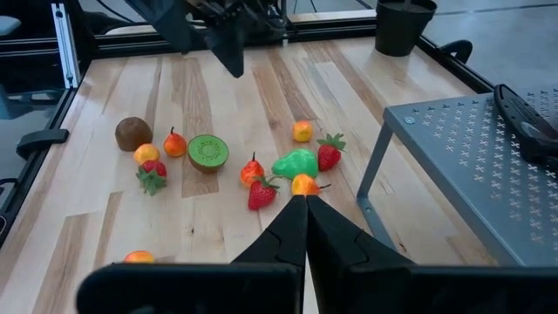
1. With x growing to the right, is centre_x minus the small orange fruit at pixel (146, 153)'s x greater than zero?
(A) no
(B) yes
(B) yes
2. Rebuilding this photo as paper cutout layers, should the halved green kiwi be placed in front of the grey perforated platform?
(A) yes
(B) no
(B) no
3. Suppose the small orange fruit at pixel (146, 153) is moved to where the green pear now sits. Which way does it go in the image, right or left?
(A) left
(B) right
(B) right
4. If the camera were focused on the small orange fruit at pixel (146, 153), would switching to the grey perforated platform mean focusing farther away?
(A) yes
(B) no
(B) no
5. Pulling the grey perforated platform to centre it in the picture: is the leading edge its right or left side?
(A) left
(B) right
(A) left
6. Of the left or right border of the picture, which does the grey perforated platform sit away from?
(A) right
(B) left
(B) left
